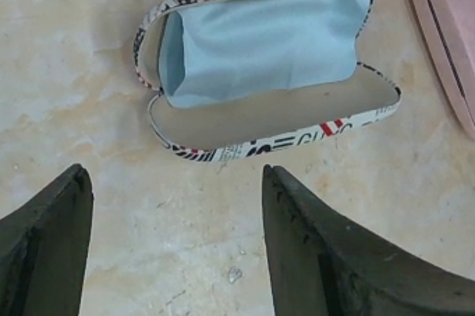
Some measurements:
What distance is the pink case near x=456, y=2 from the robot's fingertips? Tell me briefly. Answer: 31.2cm, roughly.
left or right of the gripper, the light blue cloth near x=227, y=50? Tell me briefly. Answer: Looks like right.
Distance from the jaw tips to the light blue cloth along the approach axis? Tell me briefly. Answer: The light blue cloth: 14.1cm.
